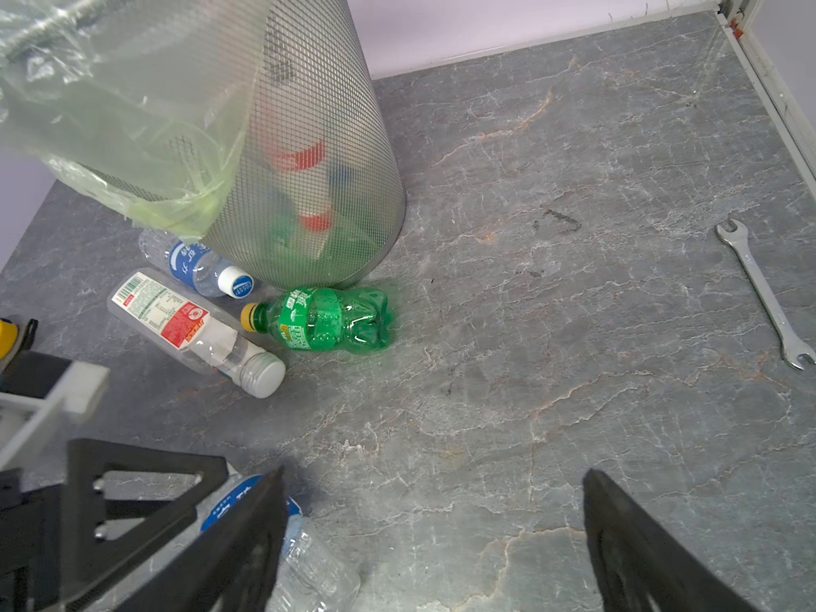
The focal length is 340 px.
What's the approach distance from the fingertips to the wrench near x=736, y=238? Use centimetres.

Approx. 26cm.

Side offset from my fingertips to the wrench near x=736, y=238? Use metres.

Looks like 0.28m right.

